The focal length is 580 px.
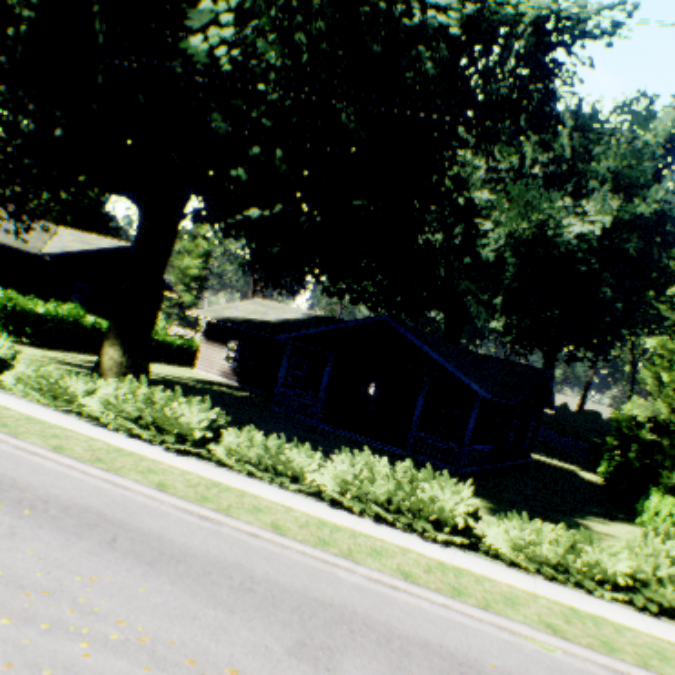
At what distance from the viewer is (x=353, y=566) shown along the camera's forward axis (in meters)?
9.99

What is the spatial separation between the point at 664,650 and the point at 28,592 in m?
10.1

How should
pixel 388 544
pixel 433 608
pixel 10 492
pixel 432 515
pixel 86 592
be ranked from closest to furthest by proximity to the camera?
pixel 86 592 → pixel 433 608 → pixel 10 492 → pixel 388 544 → pixel 432 515

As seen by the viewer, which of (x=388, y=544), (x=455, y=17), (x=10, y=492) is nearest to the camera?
(x=10, y=492)

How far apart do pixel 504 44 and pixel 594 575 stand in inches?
652

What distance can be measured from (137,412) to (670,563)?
13391mm

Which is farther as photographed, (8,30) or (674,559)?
(8,30)

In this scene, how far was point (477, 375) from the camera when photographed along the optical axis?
2702 cm

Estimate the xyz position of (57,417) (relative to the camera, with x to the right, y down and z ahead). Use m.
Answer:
(-7.26, 2.21, 15.93)

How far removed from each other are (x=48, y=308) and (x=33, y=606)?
27150 mm

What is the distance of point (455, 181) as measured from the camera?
17.9m

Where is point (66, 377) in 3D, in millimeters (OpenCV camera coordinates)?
(-7785, 1295, 17783)

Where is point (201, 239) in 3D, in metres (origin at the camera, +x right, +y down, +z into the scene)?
(-17.22, -12.16, 79.78)

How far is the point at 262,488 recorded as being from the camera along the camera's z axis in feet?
45.1

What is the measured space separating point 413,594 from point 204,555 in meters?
3.57

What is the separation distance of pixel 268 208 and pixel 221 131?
2404mm

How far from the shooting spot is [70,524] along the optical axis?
9247 millimetres

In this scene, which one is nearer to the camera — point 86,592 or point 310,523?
point 86,592

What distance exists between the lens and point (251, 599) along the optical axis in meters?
8.02

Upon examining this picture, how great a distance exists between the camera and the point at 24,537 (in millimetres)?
8422

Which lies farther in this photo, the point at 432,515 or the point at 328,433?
the point at 328,433

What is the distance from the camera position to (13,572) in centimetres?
735

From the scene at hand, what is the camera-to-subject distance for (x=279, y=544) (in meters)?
10.5
